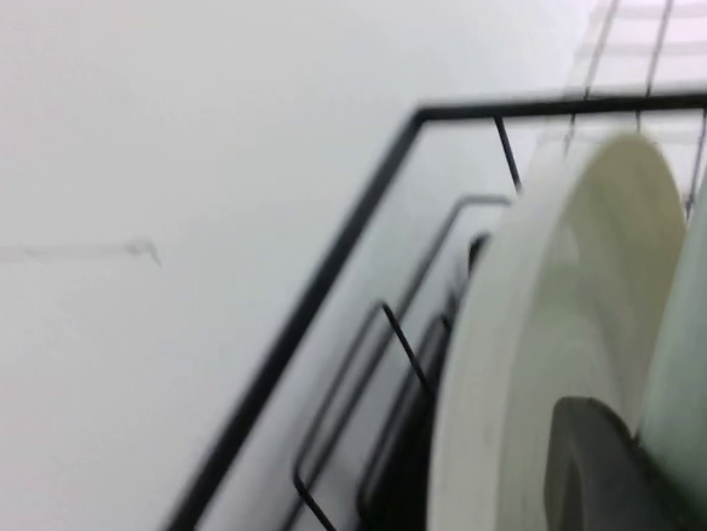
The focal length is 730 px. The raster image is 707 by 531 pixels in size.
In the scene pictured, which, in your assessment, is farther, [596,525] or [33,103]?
[33,103]

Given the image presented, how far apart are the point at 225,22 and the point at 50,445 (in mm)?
148

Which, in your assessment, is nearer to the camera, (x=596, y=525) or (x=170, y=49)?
(x=596, y=525)

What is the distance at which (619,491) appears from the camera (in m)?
0.09

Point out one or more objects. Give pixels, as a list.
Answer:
- cream-white plate [546,335]

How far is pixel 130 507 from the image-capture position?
22.5 centimetres

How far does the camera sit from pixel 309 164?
0.945 ft

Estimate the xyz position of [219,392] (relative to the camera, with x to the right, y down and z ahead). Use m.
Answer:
(-0.046, 0.044, 0.253)

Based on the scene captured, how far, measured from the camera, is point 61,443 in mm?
205

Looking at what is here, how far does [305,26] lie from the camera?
0.954 feet

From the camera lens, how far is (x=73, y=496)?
20.9 centimetres

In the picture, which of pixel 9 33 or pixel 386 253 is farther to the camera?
pixel 386 253

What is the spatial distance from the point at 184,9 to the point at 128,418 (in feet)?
0.43

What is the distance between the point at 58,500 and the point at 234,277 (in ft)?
0.29

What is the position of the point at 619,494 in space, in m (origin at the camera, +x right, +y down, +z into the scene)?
(0.031, 0.026, 0.086)

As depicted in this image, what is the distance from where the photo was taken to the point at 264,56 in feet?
0.89

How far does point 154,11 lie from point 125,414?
4.88 inches

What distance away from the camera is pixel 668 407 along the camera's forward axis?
0.10 m
